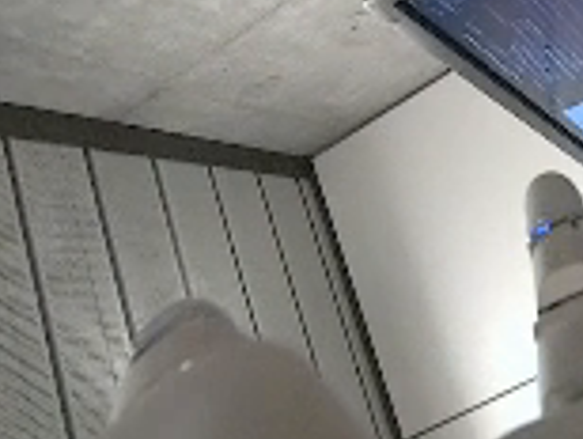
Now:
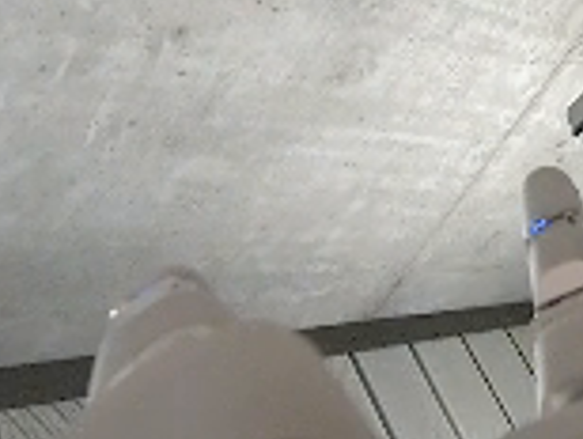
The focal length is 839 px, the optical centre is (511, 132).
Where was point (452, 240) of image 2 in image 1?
[224, 68]
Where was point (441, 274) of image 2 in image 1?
[202, 99]
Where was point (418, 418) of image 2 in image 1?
[138, 225]
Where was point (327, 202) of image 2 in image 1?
out of view
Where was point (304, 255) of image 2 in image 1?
[59, 32]
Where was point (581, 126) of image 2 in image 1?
out of view
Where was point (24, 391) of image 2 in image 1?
out of view
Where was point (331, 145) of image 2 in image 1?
out of view
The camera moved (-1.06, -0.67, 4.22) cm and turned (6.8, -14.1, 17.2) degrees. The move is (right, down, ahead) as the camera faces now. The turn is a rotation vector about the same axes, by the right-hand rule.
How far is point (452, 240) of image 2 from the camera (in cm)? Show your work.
In image 1: (224, 68)
Lens distortion: small, but non-square pixels can throw off triangulation
Depth ≈ 207.0 cm
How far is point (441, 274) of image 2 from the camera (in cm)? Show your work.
In image 1: (202, 99)
Lens distortion: small, but non-square pixels can throw off triangulation
Depth ≈ 216.6 cm
